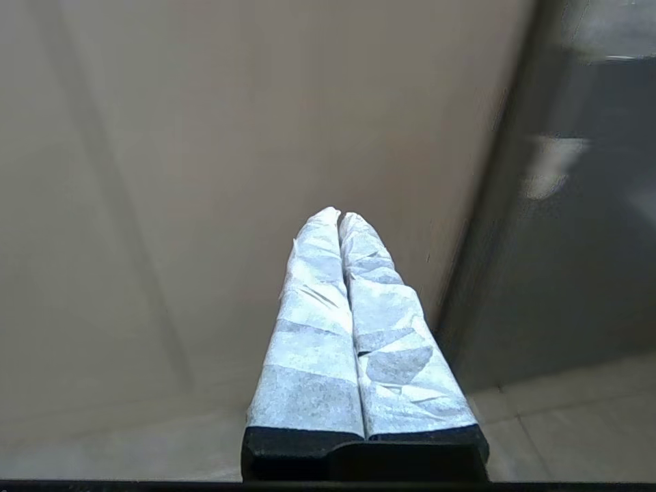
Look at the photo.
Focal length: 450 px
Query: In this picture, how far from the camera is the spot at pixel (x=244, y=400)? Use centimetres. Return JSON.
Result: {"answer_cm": 98.6}
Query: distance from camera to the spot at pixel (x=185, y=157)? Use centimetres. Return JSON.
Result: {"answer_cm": 53.8}
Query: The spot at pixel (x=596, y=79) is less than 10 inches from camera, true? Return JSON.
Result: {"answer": false}
